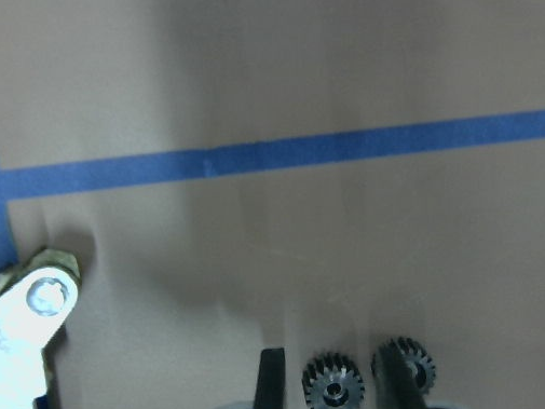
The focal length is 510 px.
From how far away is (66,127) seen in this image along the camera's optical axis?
0.552 feet

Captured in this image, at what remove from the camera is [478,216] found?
0.184 meters

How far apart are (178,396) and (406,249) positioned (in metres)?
0.101

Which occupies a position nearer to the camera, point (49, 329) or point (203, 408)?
point (49, 329)

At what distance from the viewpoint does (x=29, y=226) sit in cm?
17.4

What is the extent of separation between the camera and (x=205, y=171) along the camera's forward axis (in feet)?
0.570

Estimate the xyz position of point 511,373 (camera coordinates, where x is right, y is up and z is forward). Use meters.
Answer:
(0.096, -0.068, 0.199)

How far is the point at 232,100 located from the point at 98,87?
0.043m

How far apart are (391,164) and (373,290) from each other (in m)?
0.048

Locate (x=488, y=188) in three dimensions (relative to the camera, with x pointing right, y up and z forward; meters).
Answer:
(0.079, 0.006, 0.182)

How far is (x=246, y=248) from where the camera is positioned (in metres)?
0.180

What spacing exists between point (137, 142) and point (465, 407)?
6.40 inches

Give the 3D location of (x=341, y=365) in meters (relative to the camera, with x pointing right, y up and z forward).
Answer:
(0.026, -0.060, 0.187)

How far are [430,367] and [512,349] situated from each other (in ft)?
0.128

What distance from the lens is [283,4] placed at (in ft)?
0.538

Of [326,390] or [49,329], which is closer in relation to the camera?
[49,329]

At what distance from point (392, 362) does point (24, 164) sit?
5.24 inches

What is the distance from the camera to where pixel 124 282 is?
0.180 m

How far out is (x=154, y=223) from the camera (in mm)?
177

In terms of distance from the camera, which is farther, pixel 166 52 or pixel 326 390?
pixel 326 390

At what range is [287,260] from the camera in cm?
18.3
